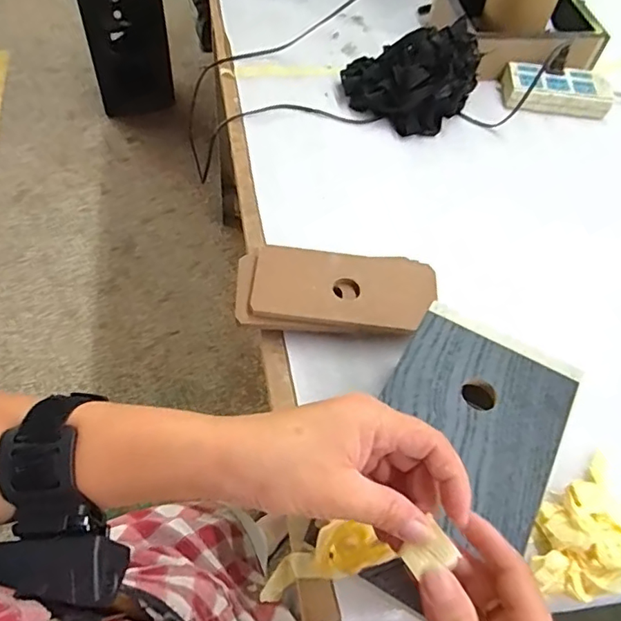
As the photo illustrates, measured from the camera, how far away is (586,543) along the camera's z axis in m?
0.425

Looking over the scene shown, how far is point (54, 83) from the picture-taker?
191.4 centimetres

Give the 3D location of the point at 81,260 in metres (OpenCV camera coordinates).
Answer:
(-0.661, -0.142, 1.507)

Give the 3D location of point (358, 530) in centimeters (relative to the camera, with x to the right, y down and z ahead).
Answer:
(2.9, 13.0, 30.6)

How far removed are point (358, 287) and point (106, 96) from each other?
1.725 m

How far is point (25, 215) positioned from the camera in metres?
1.577

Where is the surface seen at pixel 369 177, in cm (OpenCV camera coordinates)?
(8.0, -18.2, 75.3)

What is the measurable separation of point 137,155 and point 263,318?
1449 millimetres

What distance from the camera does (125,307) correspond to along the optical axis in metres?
1.422

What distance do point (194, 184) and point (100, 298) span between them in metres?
0.497

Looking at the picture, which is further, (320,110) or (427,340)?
(320,110)

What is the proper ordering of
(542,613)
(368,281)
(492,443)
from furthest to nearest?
(368,281), (492,443), (542,613)

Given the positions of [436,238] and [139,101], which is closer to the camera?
[436,238]

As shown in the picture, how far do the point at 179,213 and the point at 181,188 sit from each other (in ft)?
0.330

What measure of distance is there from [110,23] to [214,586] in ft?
6.367

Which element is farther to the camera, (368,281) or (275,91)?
(275,91)

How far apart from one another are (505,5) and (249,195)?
53.9 centimetres

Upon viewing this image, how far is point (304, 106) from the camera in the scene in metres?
0.800

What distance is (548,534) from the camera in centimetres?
45.4

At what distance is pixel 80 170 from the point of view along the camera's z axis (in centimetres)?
169.6

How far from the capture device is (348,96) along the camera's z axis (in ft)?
2.681

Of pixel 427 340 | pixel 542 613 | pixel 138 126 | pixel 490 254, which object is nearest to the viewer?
pixel 542 613

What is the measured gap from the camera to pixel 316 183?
0.731 meters
